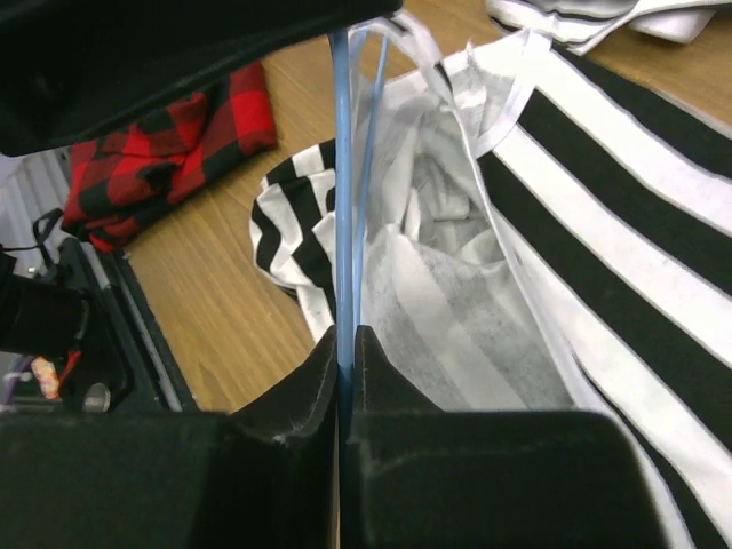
Input: Is the point at [439, 189] further away from the camera than the point at [103, 305]? (Y/N)
Output: N.
Input: Measured from the camera, is the point at [440, 36] farther than the point at [58, 305]? (Y/N)
Output: N.
Input: From where this photo was taken, how far away is the point at [259, 106]? Roughly is fine.
Output: Approx. 362 millimeters.
Input: At what distance from the camera does the point at [212, 183] appear? Roughly is fine.
Output: Approx. 382 millimeters.
Input: If I'm looking through this camera, how far away is the point at [89, 381]? Roughly is fine.
Output: Approx. 371 millimeters.
Input: how far the point at [440, 36] from the point at [439, 189]
Roughly is fine.
Output: Approx. 150 millimeters.
Input: Give an estimate of the distance between the point at [103, 305] and the point at [259, 106]. Roughly is fine.
Output: Approx. 224 millimeters.
